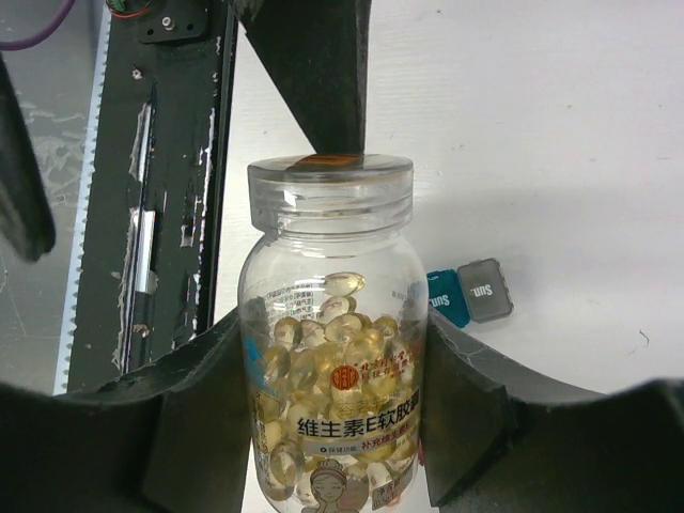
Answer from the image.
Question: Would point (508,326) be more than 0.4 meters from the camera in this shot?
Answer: No

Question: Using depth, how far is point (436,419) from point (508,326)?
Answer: Around 0.203 meters

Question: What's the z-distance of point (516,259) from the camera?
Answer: Around 0.292 meters

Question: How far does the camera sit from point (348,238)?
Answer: Around 0.088 meters

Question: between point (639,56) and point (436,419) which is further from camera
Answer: Point (639,56)

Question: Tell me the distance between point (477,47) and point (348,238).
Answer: Around 0.301 meters

